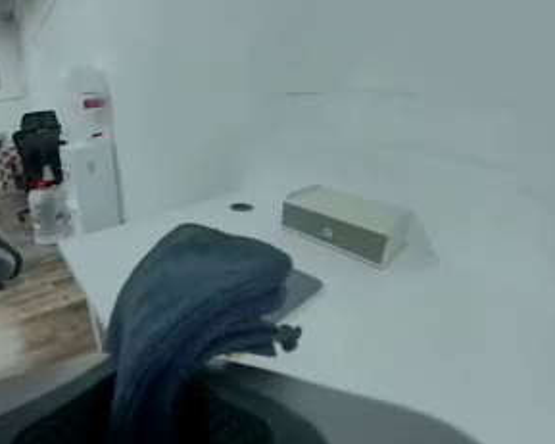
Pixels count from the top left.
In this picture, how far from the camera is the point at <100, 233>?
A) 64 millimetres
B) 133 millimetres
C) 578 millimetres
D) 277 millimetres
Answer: C
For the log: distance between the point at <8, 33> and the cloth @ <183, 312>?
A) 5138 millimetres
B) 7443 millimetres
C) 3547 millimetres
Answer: A
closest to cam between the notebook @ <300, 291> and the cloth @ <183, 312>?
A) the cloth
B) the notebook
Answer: A
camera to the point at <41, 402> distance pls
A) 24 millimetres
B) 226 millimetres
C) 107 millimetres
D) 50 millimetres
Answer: D
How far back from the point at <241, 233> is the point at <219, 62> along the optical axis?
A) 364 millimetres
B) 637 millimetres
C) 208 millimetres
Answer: C
